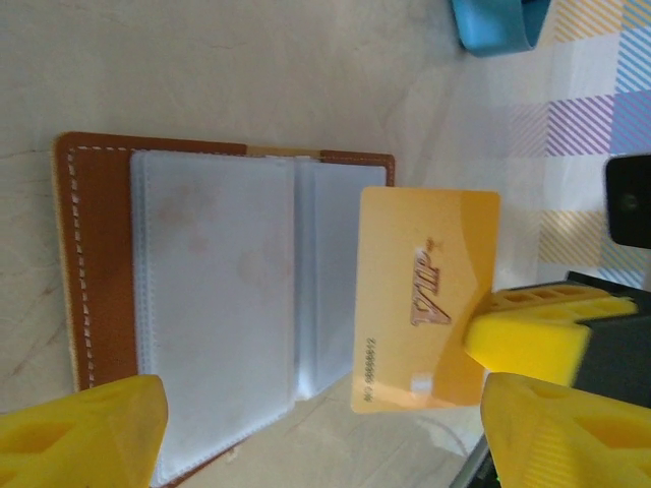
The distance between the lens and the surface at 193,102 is 122 millimetres.
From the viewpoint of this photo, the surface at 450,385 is 155 millimetres away.
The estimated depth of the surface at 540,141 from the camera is 551 millimetres.
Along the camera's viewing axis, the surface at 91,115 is 99 millimetres out.
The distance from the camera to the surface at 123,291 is 103 millimetres.
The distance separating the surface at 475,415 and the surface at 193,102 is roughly 407 millimetres.
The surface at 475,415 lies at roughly 404 millimetres from the camera.
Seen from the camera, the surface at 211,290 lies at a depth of 119 millimetres.
